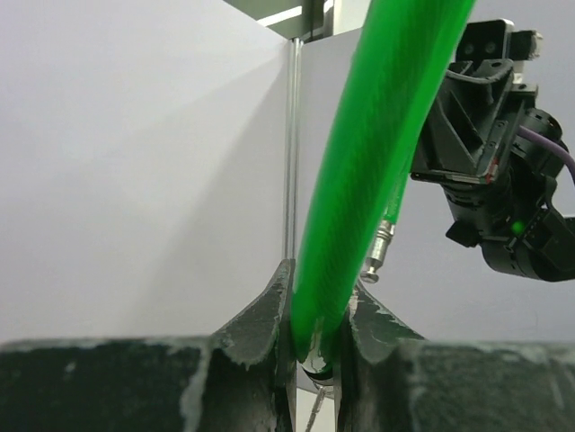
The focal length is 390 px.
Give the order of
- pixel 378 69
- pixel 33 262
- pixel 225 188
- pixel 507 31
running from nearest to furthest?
pixel 378 69, pixel 507 31, pixel 33 262, pixel 225 188

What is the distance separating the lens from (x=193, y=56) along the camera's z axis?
85.0cm

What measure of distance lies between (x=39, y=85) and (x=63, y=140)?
0.087 m

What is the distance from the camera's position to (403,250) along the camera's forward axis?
888mm

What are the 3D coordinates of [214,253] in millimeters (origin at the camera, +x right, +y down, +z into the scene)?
(-166, 86, 910)

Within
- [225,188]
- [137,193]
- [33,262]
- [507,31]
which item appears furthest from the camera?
[225,188]

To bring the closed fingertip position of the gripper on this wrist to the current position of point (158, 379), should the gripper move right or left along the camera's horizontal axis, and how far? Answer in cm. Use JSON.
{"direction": "left", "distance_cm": 2.2}

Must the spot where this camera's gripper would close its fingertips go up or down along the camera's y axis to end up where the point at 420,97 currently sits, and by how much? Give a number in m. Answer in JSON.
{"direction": "up", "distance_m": 0.039}

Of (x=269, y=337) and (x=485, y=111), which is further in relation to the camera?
(x=485, y=111)

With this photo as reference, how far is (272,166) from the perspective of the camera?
1.054 m

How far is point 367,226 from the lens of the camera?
76mm

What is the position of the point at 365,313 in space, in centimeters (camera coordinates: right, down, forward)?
(1.8, 2.3, 8.9)

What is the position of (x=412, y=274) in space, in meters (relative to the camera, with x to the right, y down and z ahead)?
(0.291, 0.136, 0.875)

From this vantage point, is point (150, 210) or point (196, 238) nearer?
point (150, 210)

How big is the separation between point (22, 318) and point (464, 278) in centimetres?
80.5

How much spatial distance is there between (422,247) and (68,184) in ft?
2.316

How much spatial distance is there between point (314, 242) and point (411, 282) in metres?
0.857

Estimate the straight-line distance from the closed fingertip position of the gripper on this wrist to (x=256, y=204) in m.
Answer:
0.866

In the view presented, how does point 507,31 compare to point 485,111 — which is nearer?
point 485,111

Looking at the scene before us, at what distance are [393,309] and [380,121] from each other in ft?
2.964

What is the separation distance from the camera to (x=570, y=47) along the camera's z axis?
0.679m

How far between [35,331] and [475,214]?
0.670 m

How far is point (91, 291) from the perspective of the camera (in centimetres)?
70.7

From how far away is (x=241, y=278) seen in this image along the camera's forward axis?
3.188 feet

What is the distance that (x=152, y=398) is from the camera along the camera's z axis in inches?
1.27

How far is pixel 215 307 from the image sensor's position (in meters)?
0.911

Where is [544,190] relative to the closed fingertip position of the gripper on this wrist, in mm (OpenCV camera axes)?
(218, -42, 177)
